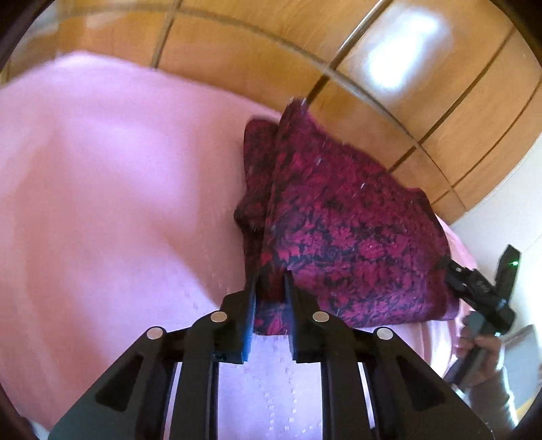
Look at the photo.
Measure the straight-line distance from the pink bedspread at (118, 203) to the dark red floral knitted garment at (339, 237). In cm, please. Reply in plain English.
approx 19.0 centimeters
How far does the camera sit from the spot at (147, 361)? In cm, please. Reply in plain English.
About 4.8 centimeters.
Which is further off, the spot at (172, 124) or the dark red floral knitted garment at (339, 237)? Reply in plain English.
That would be the spot at (172, 124).
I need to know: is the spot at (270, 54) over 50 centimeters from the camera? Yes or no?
no
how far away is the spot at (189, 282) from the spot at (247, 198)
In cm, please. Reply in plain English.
8.0 centimeters
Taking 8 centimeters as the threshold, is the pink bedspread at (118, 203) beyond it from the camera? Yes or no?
yes
